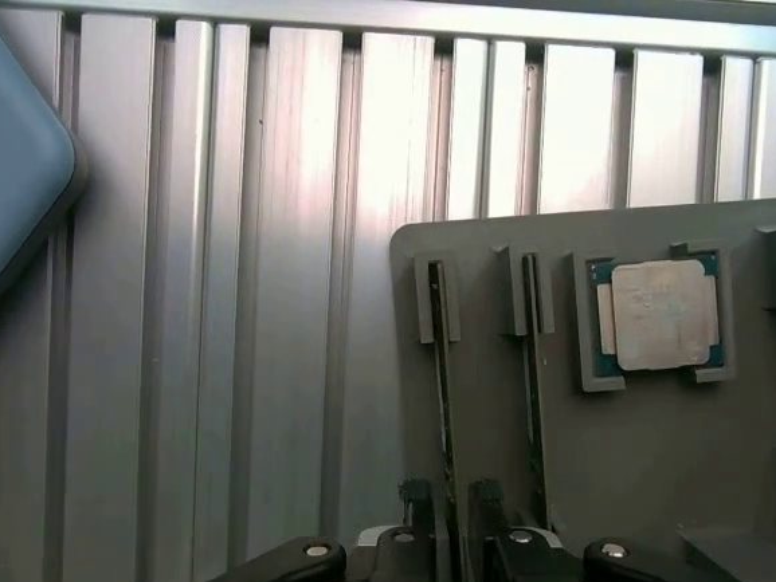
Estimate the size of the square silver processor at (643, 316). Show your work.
Actual size ≈ 4.8 cm
Edges: (600, 319), (716, 311)
Apparent size = √((716 - 600)² + (319 - 311)²) = 116 px
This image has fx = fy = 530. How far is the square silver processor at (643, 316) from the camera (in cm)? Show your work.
Distance = focal length · actual size / apparent size = 530 · 4.8 / 116 = 21.9 cm
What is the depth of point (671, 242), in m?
0.225
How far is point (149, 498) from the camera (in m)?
0.228
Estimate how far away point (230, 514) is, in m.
0.229
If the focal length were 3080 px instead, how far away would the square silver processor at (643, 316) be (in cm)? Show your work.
Distance = focal length · actual size / apparent size = 3080 · 4.8 / 116 = 127.4 cm
